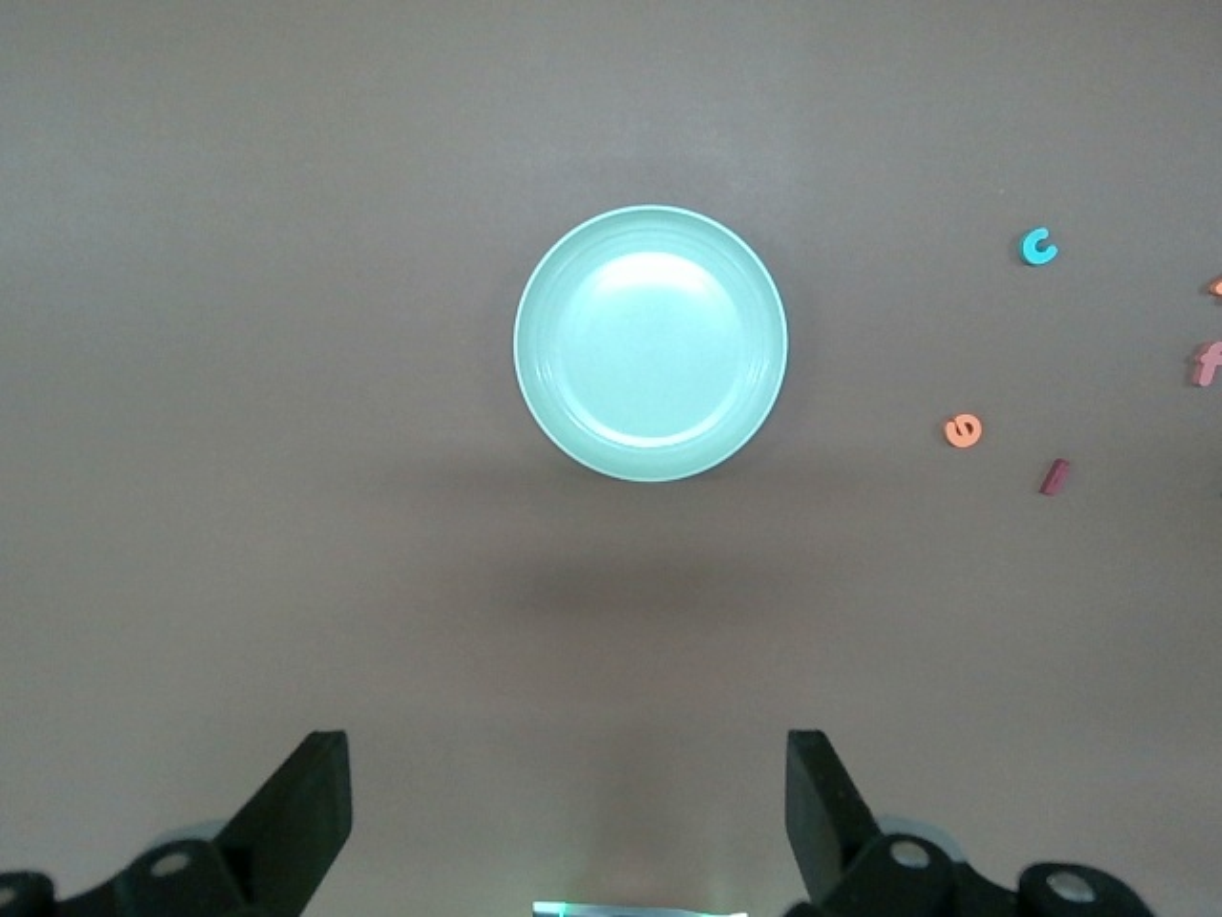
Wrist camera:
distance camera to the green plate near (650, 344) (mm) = 554
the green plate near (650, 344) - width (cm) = 19.9
